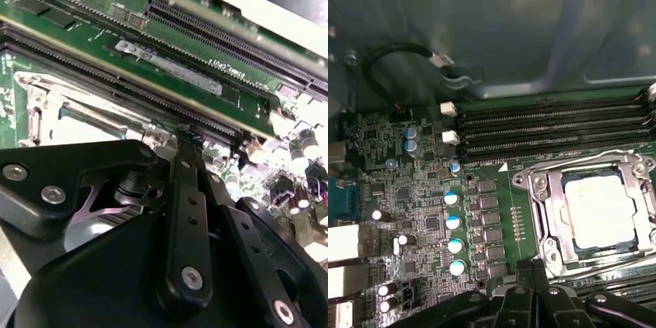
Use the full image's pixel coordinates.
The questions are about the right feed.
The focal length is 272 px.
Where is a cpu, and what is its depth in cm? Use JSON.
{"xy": [598, 208], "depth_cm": 17.2}
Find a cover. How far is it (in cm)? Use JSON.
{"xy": [551, 205], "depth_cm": 17.2}
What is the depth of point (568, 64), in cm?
17.6
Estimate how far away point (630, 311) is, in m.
0.097
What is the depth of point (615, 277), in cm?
16.6
